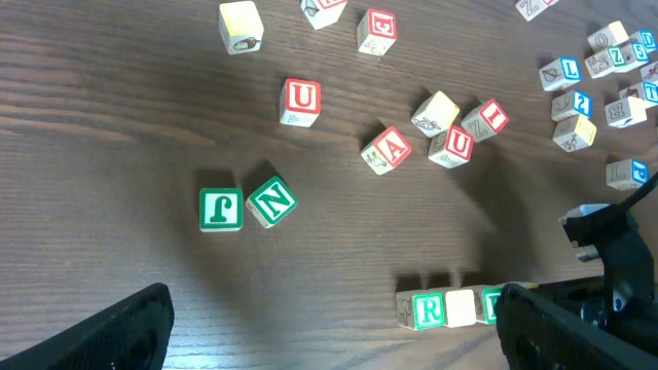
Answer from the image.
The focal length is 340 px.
point 292,255 z distance from camera (cm): 28.6
depth reading for point 26,303 (cm): 22.2
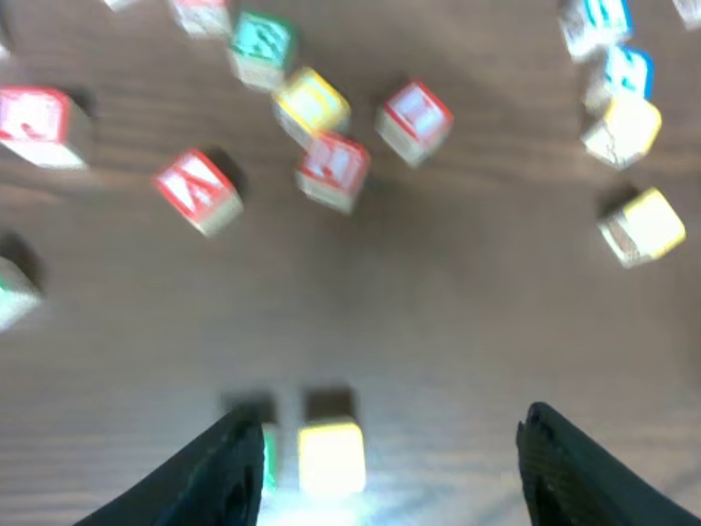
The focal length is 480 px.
point 35,114 z distance from camera (cm): 26.2
depth reading for point 326,110 (cm): 27.3
